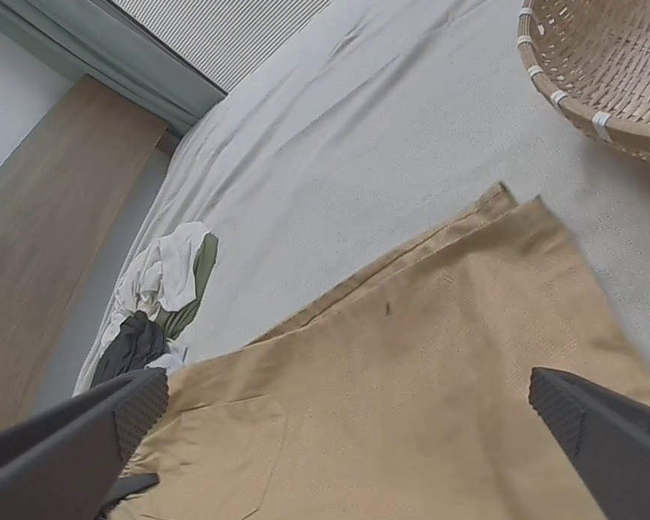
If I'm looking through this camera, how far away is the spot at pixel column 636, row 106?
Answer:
About 0.199 meters
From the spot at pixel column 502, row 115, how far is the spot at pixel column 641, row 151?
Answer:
About 0.177 meters
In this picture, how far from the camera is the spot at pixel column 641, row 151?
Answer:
About 0.139 meters
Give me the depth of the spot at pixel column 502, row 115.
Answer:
About 0.298 meters
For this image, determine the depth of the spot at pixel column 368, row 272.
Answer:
About 0.332 meters
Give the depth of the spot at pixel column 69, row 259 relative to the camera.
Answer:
About 1.041 meters
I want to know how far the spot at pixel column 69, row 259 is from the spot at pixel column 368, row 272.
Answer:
About 1.055 meters
